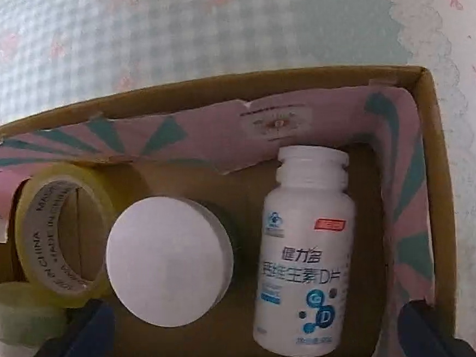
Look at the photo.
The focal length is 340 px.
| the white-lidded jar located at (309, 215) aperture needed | 0.042 metres |
